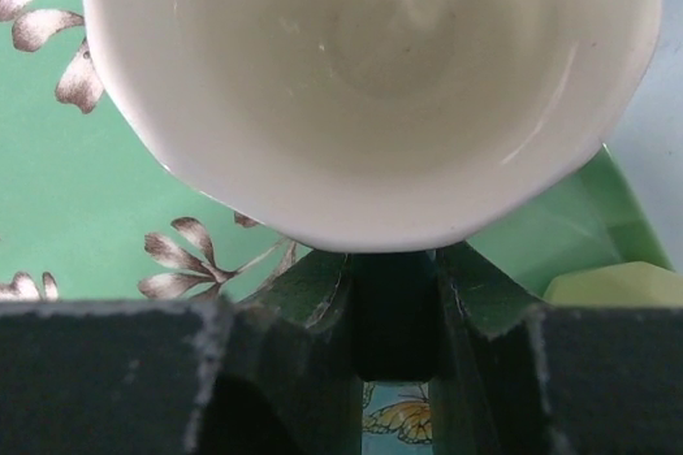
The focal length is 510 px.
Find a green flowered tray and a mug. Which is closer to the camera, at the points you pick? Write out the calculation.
Green flowered tray: at (83, 219), depth ≈ 19.6 cm
Mug: at (370, 42), depth ≈ 13.1 cm
Comparison: 13.1 < 19.6
Closer: mug
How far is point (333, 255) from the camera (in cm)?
10.2
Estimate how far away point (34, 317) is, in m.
0.03
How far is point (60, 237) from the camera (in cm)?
19.5
